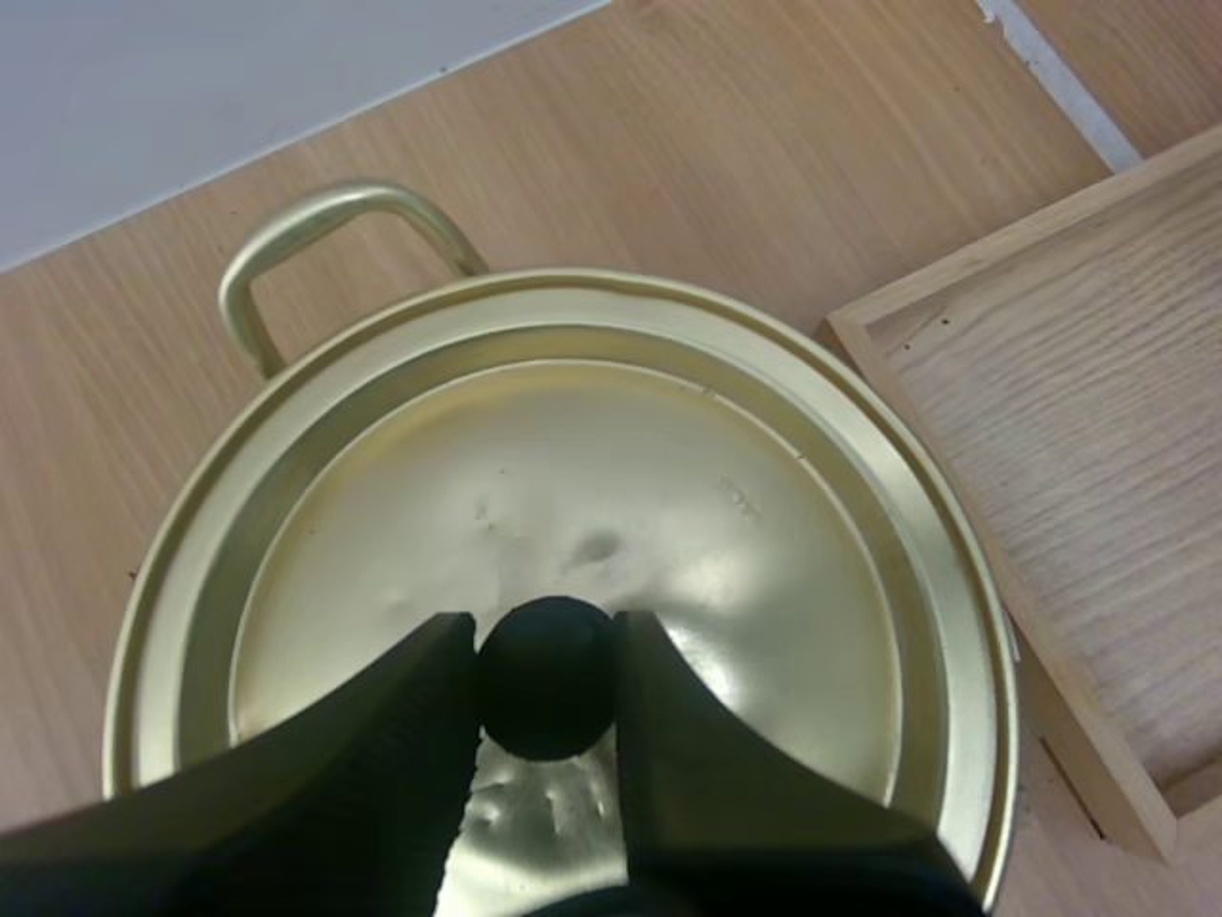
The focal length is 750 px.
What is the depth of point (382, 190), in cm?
14.7
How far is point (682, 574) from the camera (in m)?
0.15
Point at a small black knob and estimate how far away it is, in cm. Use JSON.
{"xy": [548, 684], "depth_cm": 11.8}
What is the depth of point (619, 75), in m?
0.26
